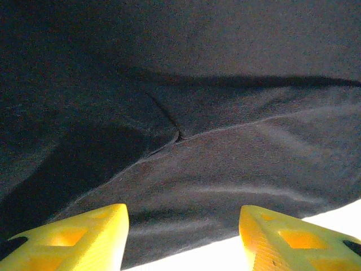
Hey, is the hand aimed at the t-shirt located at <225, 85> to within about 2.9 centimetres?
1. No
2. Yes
1.
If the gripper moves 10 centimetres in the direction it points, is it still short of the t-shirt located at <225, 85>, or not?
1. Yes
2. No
2.
